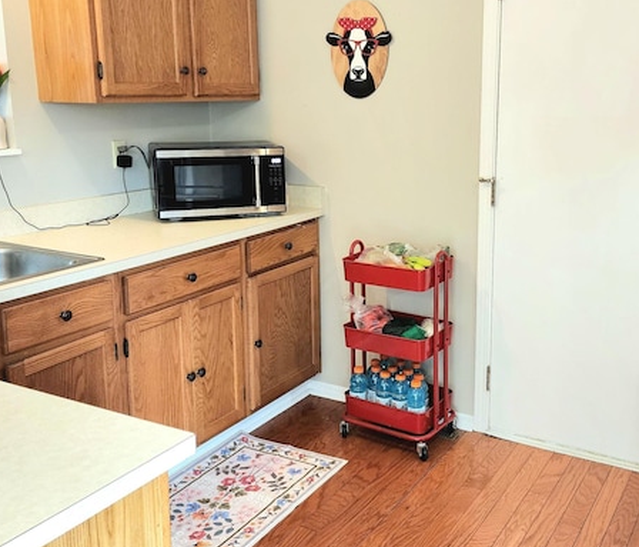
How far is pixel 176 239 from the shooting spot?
282 cm

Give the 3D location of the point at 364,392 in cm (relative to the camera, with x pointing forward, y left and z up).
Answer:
(328, -19, -50)

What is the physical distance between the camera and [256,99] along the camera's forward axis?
3.55 meters

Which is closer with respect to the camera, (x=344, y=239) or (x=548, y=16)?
(x=548, y=16)

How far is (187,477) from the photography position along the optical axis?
2.94 meters

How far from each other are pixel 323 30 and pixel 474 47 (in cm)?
70

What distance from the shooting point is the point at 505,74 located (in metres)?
2.94

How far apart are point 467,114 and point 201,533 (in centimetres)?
183

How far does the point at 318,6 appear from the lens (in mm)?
3319

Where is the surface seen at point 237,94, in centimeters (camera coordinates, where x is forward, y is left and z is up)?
(341, 36, 79)

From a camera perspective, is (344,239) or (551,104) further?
(344,239)

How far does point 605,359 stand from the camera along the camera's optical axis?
116 inches

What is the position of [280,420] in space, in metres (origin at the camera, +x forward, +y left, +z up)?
(3.47, 0.17, -0.65)

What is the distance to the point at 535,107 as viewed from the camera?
2904 mm

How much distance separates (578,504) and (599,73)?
153 cm

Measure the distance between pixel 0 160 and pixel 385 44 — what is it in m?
1.57

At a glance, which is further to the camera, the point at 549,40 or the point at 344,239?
the point at 344,239

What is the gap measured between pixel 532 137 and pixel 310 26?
3.63 ft

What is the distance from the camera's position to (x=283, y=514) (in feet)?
8.83

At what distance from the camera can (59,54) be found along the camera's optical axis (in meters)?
2.79

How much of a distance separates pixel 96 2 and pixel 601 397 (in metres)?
2.37
